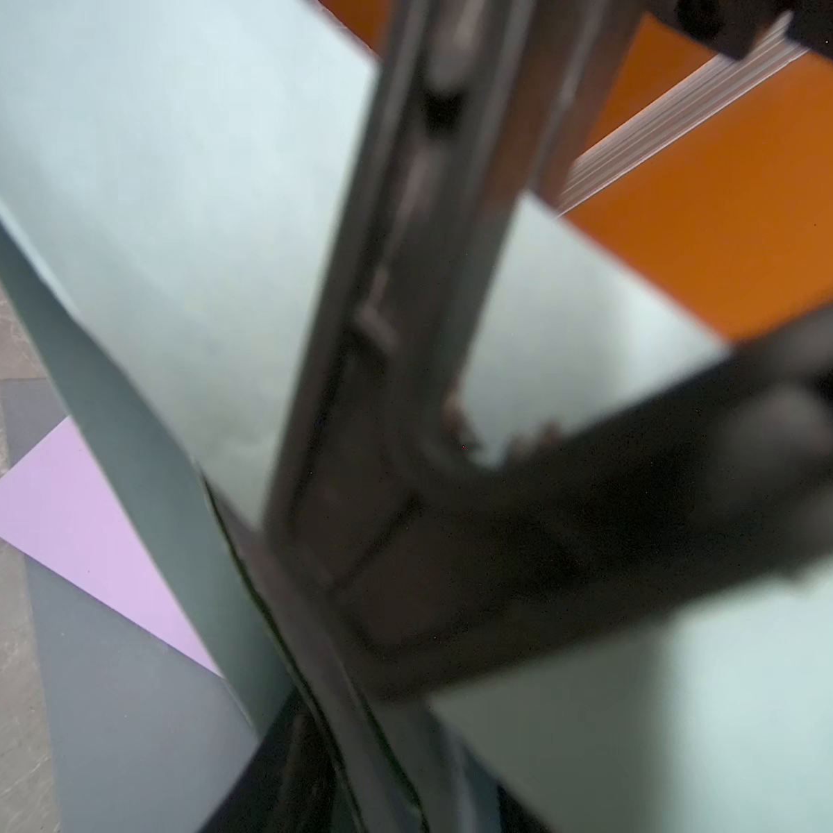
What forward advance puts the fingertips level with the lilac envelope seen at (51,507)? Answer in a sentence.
Measured along the approach axis, the fingertips are short of the lilac envelope seen at (51,507) by 10.1 centimeters.
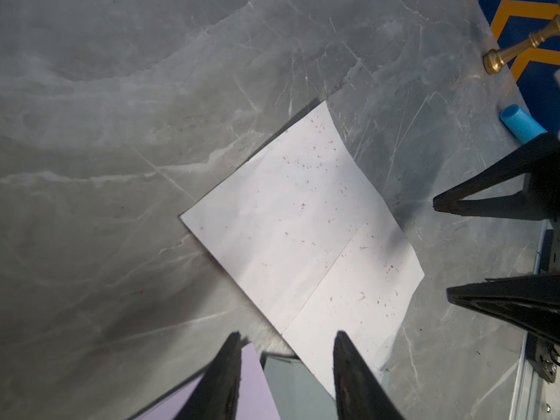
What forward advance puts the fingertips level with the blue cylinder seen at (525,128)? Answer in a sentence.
Measured along the approach axis, the fingertips are short of the blue cylinder seen at (525,128) by 27.1 centimeters.
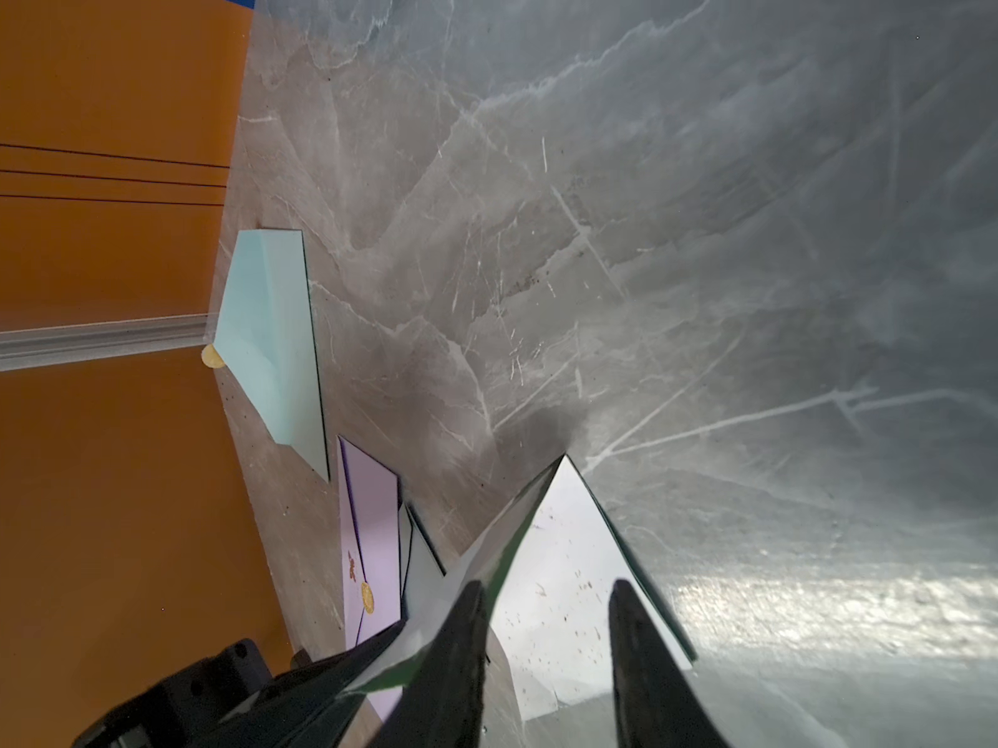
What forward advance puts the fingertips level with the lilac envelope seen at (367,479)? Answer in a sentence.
Measured along the approach axis, the fingertips are short of the lilac envelope seen at (367,479) by 19.8 centimeters.
